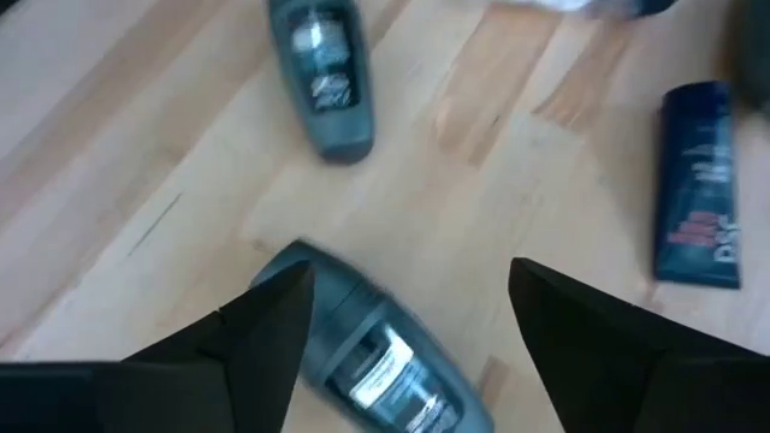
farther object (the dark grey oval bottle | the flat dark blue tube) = The flat dark blue tube
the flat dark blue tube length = 10.4 cm
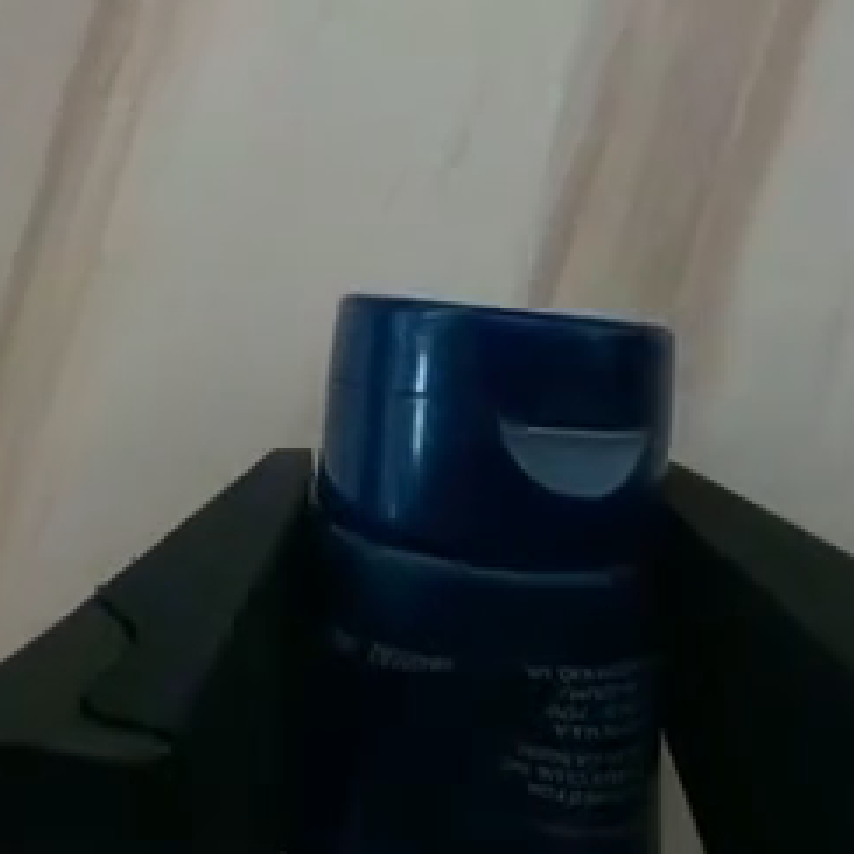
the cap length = 2.7 cm
